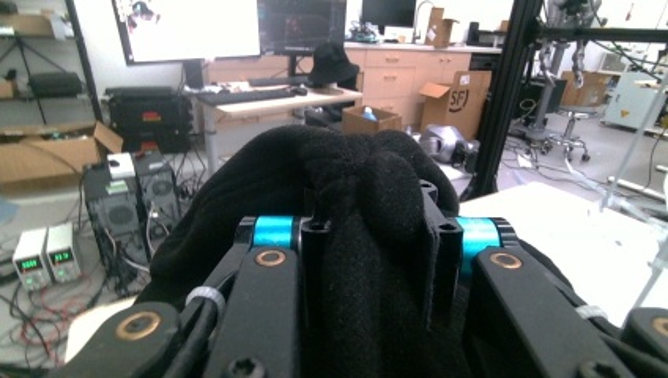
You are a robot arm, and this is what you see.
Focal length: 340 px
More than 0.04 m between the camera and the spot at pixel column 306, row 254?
Yes
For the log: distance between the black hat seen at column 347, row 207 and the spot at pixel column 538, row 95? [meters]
4.12 m
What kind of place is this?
A cluttered lab or workshop
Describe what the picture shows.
A robot gripper holds up a piece of soft black fabric in a busy room with desks, monitors, cardboard boxes and electronic equipment.
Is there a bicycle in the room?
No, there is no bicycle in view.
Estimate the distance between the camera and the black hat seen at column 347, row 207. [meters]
0.09 m
